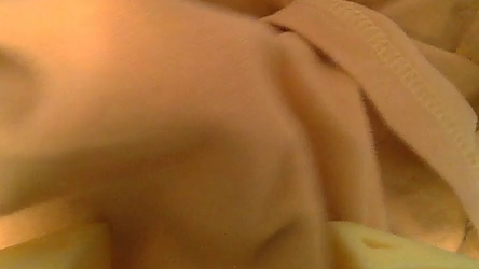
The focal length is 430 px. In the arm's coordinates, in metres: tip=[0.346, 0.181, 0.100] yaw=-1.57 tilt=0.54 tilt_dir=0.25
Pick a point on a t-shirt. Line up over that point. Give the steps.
T-shirt: at (193, 143)
Going straight down, the gripper lands at: (217, 243)
Gap right in the image ≈ -0.003 m
Gap up in the image ≈ 0.023 m
Image right, in the arm's axes = (cos(yaw), sin(yaw)) = (cos(-1.57), sin(-1.57)) = (0.001, -1.000)
Image up, in the arm's axes = (-sin(yaw), cos(yaw)) = (1.000, 0.001)
Move = gap right × image right + gap up × image up = -0.003 × (0.001, -1.000) + 0.023 × (1.000, 0.001) = (0.023, 0.003) m
Goal = tip + move = (0.346, 0.181) + (0.023, 0.003) = (0.369, 0.184) m
Distance to move = √(0.023² + 0.003²) = 0.023 m
Lined up before the move (within 0.02 m)? 0.023 ≥ 0.02, so no
